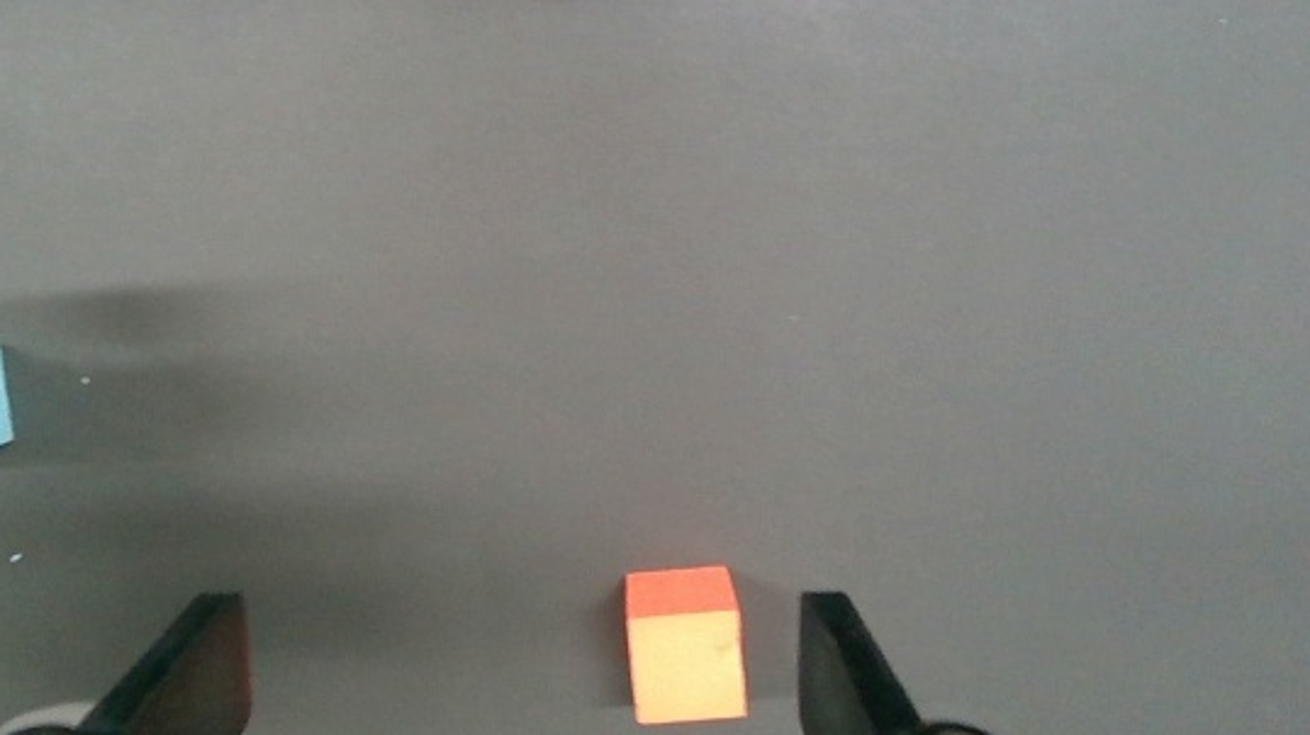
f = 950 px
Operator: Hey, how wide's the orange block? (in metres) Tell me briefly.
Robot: 0.062 m
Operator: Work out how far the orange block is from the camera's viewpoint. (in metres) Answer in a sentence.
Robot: It's about 0.523 m away.
